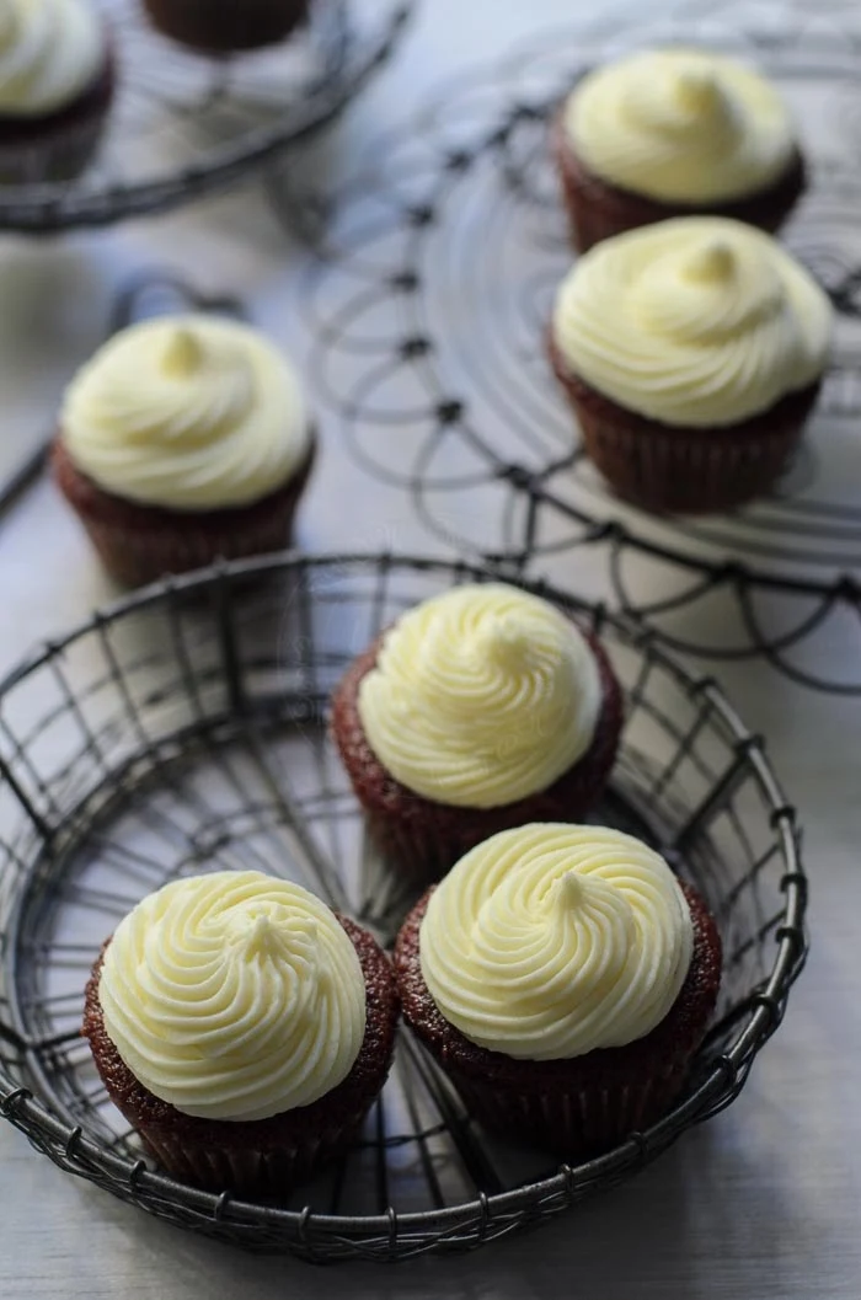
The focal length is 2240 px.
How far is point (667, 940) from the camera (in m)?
0.46
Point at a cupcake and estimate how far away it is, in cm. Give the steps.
Pixel: (561, 983)
Endpoints: (508, 833), (613, 1144)
Apparent size = √((613 − 508)² + (1144 − 833)²) = 328 px
Actual size ≈ 6.8 cm
Distance = focal length × actual size ÷ apparent size = 2240 × 6.8 ÷ 328 = 46.4 cm
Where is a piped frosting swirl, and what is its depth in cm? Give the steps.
Pixel: (694, 321)
Endpoints: (556, 314), (829, 328)
Apparent size = √((829 − 556)² + (328 − 314)²) = 273 px
Actual size ≈ 6.9 cm
Distance = focal length × actual size ÷ apparent size = 2240 × 6.9 ÷ 273 = 56.6 cm
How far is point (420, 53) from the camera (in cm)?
76.3
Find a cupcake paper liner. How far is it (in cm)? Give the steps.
Pixel: (573, 1084)
Endpoints: (438, 1063), (694, 1052)
Apparent size = √((694 − 438)² + (1063 − 1052)²) = 256 px
Actual size ≈ 5.3 cm
Distance = focal length × actual size ÷ apparent size = 2240 × 5.3 ÷ 256 = 46.4 cm
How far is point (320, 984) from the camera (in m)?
0.46
